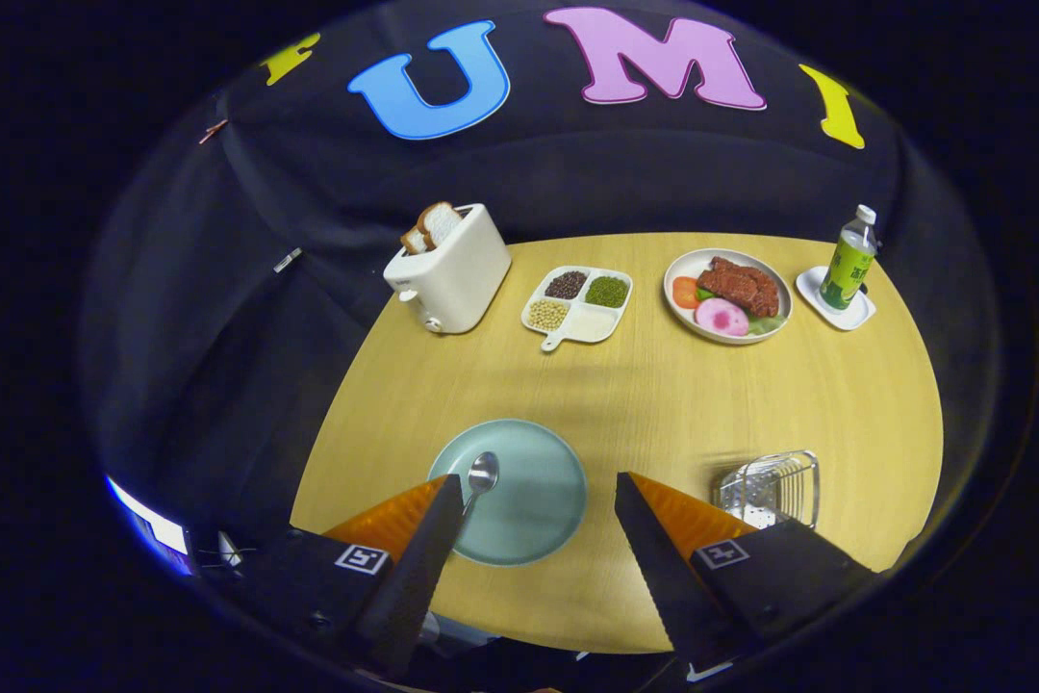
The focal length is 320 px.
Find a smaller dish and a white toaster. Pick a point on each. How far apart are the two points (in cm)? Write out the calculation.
Smaller dish: at (591, 320), depth ≈ 46.9 cm
White toaster: at (444, 280), depth ≈ 45.4 cm
Offset in the image plane ≈ 23.4 cm
Depth offset = 46.9 − 45.4 = 1.5 cm
Distance = √(offset in the image plane² + depth offset²) = √(23.4² + 1.5²) = 23.4 cm
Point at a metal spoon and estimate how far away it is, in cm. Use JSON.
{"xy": [483, 470], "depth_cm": 36.6}
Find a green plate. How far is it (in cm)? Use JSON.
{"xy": [526, 516], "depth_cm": 31.6}
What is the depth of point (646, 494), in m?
0.117
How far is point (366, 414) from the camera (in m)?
0.506
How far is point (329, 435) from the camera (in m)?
0.504
